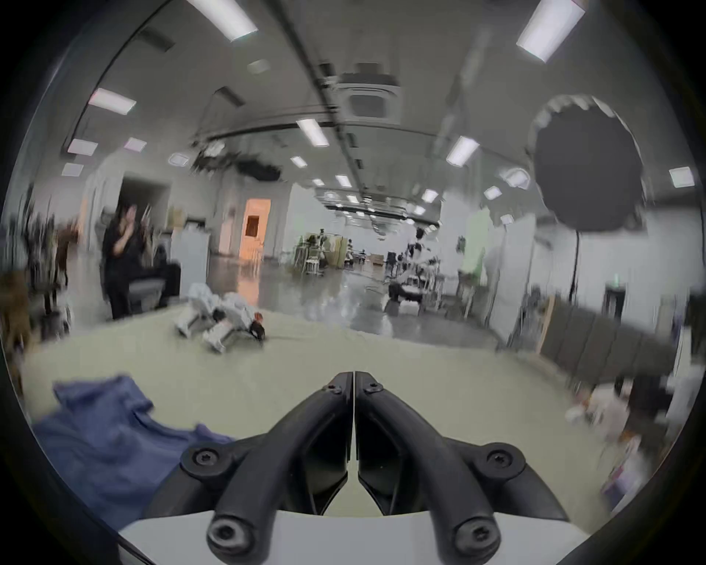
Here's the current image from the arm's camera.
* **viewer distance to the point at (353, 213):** 631.2 cm
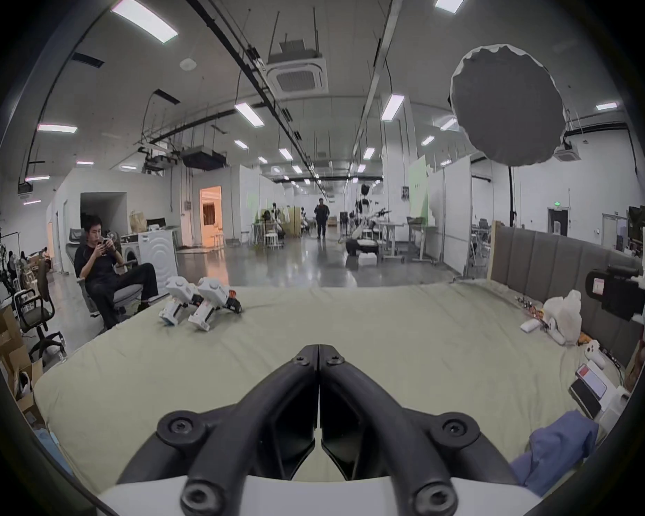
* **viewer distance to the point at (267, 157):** 679.8 cm
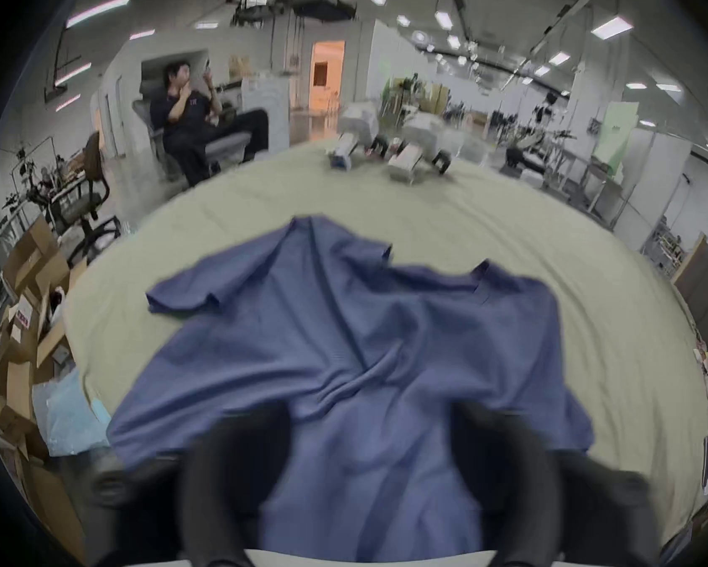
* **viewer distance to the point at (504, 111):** 412.4 cm
